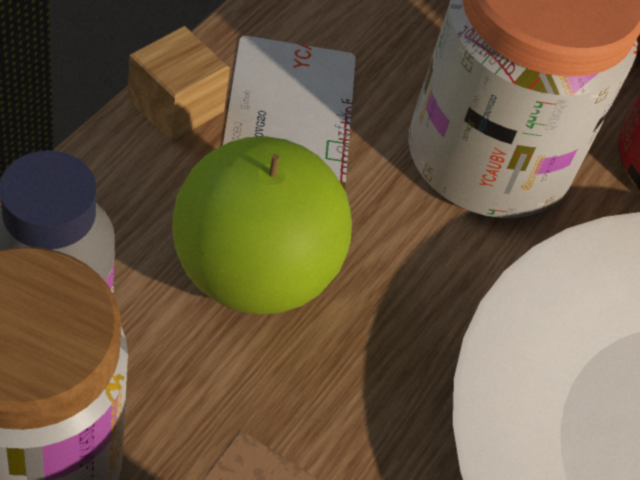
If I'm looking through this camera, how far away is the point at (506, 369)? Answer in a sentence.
From where the picture was taken, the point at (506, 369) is about 18in away.

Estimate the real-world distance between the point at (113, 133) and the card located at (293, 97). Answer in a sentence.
The straight-line distance between the point at (113, 133) and the card located at (293, 97) is 3in.

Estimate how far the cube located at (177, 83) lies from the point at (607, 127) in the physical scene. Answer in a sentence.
Going straight from the point at (607, 127) to the cube located at (177, 83) covers 8in.

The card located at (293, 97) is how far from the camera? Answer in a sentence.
The distance from the camera to the card located at (293, 97) comes out to 22in.

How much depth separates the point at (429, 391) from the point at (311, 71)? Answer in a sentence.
Compared with the point at (429, 391), the point at (311, 71) is farther from the lens by 3in.

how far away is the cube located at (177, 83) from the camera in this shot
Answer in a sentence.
The cube located at (177, 83) appears at a camera distance of 20in.

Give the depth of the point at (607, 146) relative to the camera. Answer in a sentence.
The point at (607, 146) appears at a camera distance of 22in.

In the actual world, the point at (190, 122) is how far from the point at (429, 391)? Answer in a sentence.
From the point at (190, 122) to the point at (429, 391) it is 6in.

